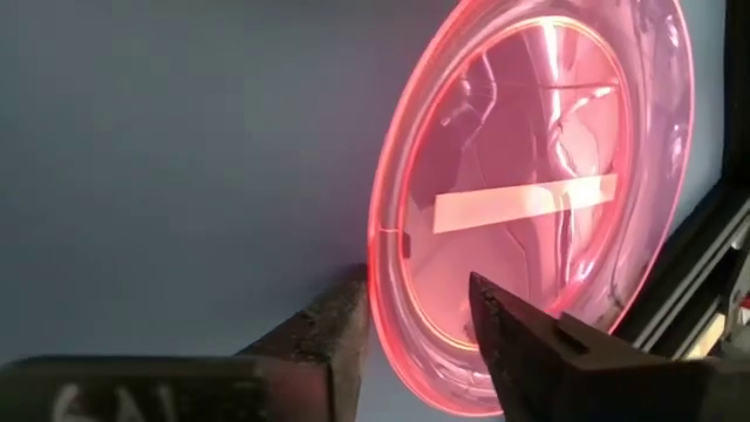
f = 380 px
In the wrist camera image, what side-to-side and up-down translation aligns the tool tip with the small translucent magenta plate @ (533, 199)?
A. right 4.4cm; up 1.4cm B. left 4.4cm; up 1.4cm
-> A
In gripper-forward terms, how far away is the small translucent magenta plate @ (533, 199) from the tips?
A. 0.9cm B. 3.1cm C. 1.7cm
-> B
